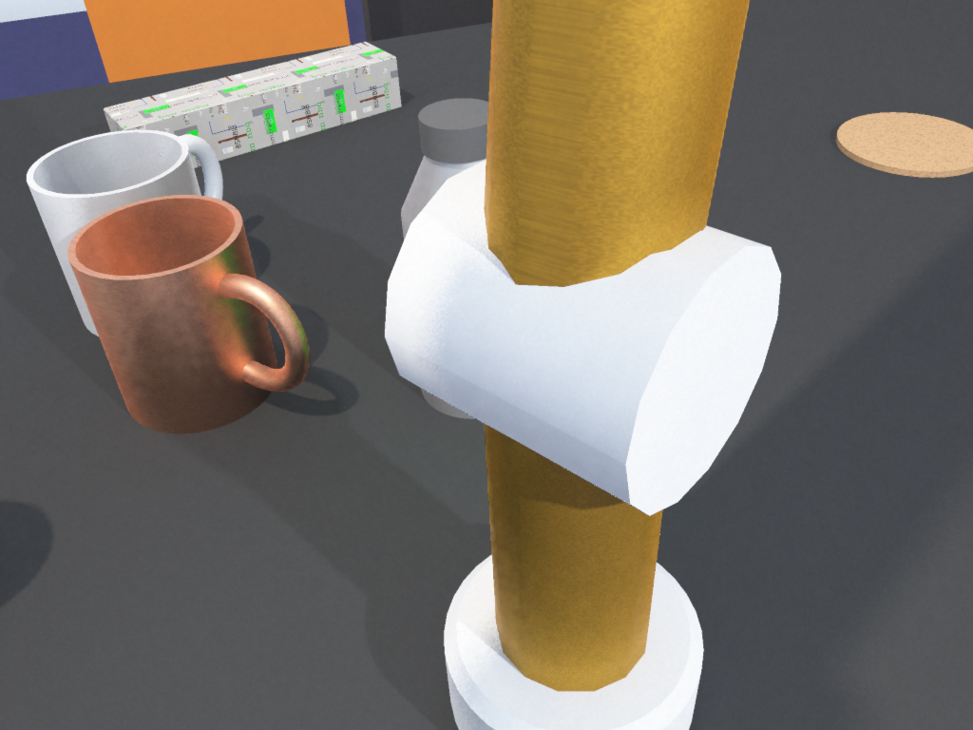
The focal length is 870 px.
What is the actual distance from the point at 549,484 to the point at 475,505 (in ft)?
0.508

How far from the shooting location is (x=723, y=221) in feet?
1.669

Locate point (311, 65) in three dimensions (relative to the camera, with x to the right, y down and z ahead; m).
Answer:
(-0.128, -0.219, 0.637)

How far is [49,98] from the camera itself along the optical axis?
28.21 inches

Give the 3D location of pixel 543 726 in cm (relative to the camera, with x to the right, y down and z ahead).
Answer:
(1.5, 9.6, 23.2)

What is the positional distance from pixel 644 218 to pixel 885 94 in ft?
1.932

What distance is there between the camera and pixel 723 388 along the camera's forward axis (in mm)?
181

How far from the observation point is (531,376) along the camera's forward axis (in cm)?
16.5

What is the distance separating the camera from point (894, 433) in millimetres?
364

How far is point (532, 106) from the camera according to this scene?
0.486ft

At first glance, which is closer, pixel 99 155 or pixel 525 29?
pixel 525 29

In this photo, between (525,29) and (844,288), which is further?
(844,288)

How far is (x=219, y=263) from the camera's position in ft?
1.142

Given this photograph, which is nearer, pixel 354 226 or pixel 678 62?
pixel 678 62

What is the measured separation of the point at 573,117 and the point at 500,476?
0.293ft

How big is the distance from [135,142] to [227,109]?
153 millimetres

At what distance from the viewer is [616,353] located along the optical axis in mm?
154
